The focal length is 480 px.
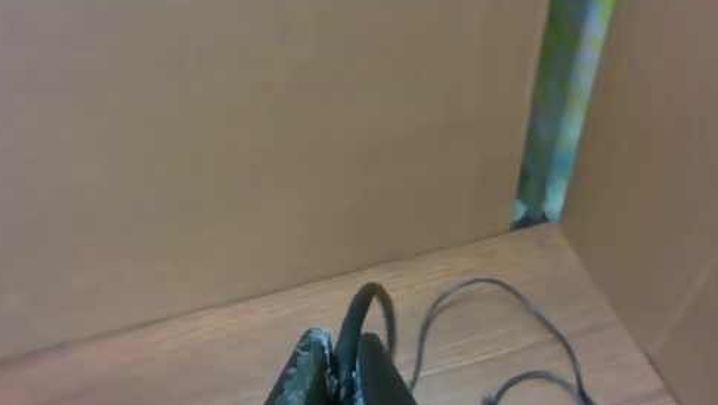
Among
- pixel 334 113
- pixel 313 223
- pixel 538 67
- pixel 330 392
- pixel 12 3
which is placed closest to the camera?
pixel 330 392

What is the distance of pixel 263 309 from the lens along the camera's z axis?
68.4 cm

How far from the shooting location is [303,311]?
676mm

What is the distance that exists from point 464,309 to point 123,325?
0.481 metres

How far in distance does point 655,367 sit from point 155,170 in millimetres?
605

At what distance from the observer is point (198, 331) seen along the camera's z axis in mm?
672

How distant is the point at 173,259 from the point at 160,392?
0.566 feet

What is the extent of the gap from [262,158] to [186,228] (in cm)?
13.8

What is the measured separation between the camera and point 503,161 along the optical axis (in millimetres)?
606

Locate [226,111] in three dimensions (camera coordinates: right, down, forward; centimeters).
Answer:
(-13.2, -9.1, 47.3)

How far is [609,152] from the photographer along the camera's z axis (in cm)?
53.8

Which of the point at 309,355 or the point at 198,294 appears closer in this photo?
the point at 309,355

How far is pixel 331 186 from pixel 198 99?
0.620 ft

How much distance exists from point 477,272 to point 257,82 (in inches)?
16.12

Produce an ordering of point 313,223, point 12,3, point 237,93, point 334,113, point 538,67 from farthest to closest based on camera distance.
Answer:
point 313,223 → point 538,67 → point 334,113 → point 237,93 → point 12,3

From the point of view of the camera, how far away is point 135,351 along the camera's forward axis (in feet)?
2.182

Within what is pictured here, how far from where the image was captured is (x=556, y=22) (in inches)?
20.49

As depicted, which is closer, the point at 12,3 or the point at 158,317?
the point at 12,3

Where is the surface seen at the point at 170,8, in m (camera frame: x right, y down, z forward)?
(-0.158, -0.163, 0.390)

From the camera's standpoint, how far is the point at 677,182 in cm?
44.5

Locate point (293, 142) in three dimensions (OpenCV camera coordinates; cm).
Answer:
(-7.2, -6.5, 51.8)

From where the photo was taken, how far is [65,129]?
451 mm

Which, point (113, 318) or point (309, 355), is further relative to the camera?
point (113, 318)
